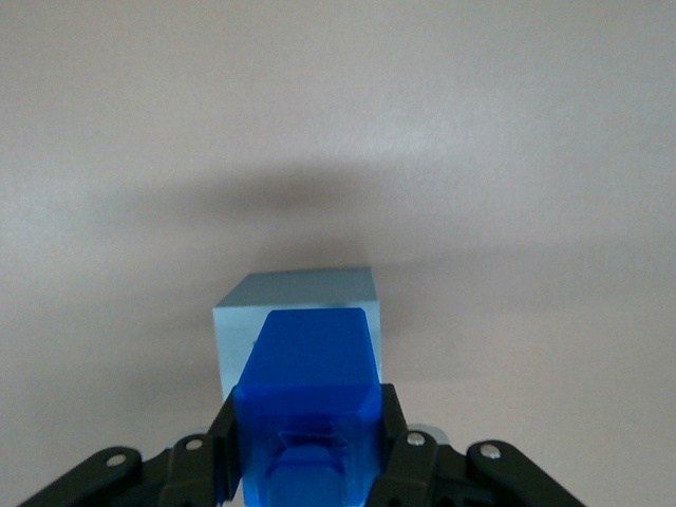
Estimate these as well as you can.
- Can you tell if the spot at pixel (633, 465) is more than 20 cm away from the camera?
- yes
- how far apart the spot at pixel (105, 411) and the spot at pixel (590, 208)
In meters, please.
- 0.398 m
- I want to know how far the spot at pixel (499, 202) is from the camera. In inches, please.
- 11.3 in
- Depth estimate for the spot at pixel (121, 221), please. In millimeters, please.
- 293 mm
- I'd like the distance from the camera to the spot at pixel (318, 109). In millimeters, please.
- 278 mm
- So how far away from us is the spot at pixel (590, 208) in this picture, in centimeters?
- 28.7 cm
